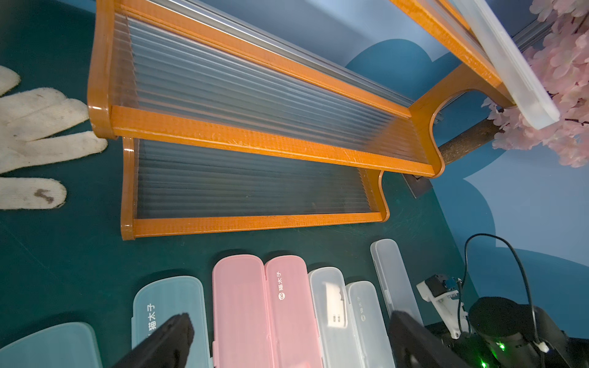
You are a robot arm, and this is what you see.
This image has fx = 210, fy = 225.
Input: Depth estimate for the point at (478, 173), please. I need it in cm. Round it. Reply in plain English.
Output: 63 cm, roughly.
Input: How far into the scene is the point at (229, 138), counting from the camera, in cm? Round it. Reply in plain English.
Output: It's roughly 19 cm from the lens.
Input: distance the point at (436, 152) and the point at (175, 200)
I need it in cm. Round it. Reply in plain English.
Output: It comes to 45 cm.
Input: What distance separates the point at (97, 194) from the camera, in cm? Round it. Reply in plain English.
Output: 25 cm.
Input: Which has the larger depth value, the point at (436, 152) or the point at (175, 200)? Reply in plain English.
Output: It would be the point at (436, 152).
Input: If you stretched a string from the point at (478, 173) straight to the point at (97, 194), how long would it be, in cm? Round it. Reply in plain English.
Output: It comes to 90 cm.
